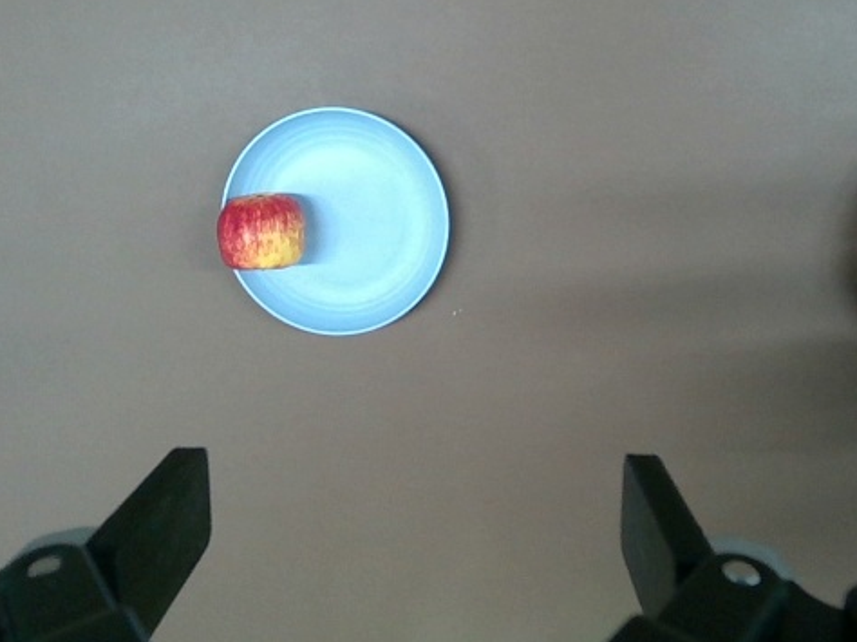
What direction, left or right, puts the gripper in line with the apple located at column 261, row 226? left
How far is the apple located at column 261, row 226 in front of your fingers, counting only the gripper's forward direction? approximately 41 centimeters
